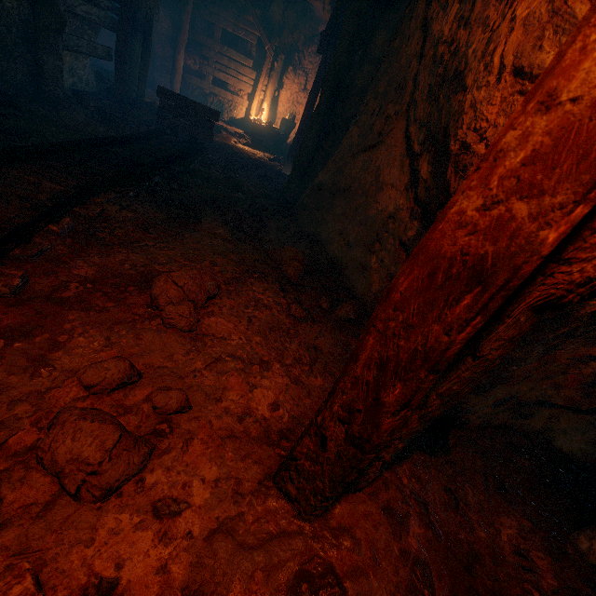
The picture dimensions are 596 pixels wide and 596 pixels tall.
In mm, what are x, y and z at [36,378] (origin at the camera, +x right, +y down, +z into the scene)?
(-1251, 386, 1428)

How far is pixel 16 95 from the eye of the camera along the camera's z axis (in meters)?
4.50

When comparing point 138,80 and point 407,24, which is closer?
point 407,24

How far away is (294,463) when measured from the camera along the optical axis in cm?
127

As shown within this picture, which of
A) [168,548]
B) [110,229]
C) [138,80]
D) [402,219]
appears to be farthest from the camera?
[138,80]

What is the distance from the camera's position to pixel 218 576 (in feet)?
3.59

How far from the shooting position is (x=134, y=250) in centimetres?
248

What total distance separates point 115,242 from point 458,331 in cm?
268

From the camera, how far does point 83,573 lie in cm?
100

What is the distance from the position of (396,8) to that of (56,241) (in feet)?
17.7

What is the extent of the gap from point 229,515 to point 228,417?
0.46 meters

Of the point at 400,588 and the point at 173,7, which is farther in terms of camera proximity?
the point at 173,7

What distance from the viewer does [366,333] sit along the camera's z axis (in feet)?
3.05

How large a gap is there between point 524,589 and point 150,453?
6.47 ft

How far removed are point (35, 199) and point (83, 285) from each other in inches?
46.3

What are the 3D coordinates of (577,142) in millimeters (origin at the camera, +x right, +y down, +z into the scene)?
(531, -294, 566)

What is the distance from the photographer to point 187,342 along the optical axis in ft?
6.13

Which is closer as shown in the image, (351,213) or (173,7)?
(351,213)

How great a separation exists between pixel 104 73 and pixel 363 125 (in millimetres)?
10677

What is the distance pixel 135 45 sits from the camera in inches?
295

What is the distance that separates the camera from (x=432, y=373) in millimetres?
814

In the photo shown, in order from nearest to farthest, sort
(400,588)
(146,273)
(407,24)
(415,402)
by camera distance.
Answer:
(415,402) < (400,588) < (146,273) < (407,24)

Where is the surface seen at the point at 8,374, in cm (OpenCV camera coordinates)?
(-137, 36, 141)
